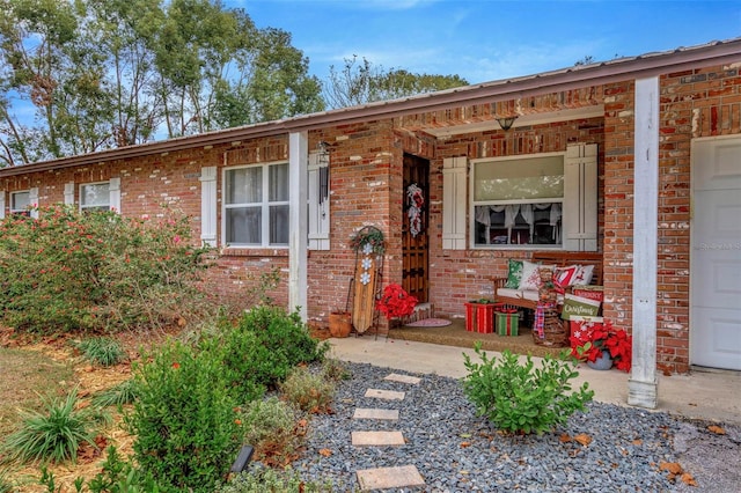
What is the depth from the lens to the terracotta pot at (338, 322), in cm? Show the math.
Edge pixels: (339, 310), (339, 337)
Physical size across the view ≈ 33.7 cm
Size in pixels = 337 - 310 = 27 px
Focal length ≈ 460 px
Distance = focal length * physical size / size in pixels = 460 * 33.7 / 27 = 574.1 cm
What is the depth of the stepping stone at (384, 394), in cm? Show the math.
Edge pixels: (365, 393), (404, 396)
Physical size across the view ≈ 31.4 cm
Size in pixels = sqrt((404 - 365)^2 + (396 - 393)^2) = 39 px
Distance = focal length * physical size / size in pixels = 460 * 31.4 / 39 = 370.4 cm
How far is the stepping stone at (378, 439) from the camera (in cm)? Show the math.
Edge pixels: (351, 438), (404, 438)
Physical size across the view ≈ 32.8 cm
Size in pixels = 404 - 351 = 53 px
Distance = focal length * physical size / size in pixels = 460 * 32.8 / 53 = 284.7 cm
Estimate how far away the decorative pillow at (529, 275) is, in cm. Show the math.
Edge pixels: (532, 262), (527, 290)
Physical size across the view ≈ 33.7 cm
Size in pixels = sqrt((532 - 527)^2 + (290 - 262)^2) = 28 px
Distance = focal length * physical size / size in pixels = 460 * 33.7 / 28 = 553.6 cm
